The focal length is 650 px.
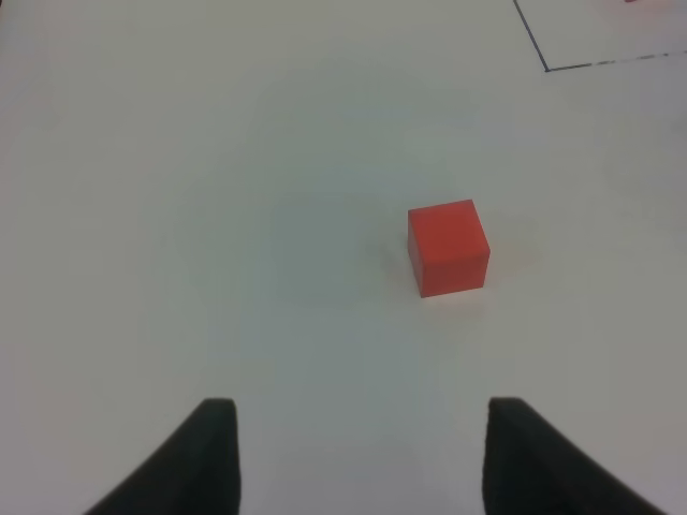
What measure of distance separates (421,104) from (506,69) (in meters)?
0.078

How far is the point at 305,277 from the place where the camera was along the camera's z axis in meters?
0.404

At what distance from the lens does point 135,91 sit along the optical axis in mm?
512

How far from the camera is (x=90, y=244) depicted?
426mm

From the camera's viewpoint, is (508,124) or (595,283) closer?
(595,283)

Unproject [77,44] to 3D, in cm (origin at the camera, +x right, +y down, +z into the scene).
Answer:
(-22.7, -18.2, 55.0)

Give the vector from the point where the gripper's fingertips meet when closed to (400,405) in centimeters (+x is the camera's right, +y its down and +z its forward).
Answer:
(2.4, 4.7, 22.9)

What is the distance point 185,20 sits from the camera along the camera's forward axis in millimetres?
564

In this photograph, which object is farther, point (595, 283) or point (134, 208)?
point (134, 208)

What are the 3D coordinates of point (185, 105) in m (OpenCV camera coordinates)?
(-0.126, -0.119, 0.501)

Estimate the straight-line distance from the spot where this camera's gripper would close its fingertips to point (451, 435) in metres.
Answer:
0.231

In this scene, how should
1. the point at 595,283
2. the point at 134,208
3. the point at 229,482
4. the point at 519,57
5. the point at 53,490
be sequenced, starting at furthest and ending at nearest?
1. the point at 519,57
2. the point at 134,208
3. the point at 595,283
4. the point at 53,490
5. the point at 229,482

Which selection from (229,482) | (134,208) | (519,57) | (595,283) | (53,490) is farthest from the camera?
(519,57)

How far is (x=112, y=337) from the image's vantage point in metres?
0.385

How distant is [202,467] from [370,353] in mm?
279

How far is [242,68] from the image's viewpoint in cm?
52.5

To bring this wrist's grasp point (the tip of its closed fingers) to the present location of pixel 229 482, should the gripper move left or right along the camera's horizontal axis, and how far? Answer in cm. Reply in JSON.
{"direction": "left", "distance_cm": 2.4}

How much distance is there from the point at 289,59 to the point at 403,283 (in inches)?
9.27

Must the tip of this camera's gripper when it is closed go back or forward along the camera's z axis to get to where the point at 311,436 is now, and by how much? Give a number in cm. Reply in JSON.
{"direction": "forward", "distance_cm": 22.1}

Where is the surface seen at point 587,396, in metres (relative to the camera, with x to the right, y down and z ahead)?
(0.127, 0.072, 0.351)

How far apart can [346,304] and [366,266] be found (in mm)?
30

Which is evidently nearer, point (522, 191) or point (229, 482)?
point (229, 482)

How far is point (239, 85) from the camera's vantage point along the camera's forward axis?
0.513 m

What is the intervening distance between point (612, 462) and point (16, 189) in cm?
41.3

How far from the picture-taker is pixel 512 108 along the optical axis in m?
0.485

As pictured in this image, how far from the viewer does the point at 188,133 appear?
0.483m

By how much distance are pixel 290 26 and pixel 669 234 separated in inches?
13.43
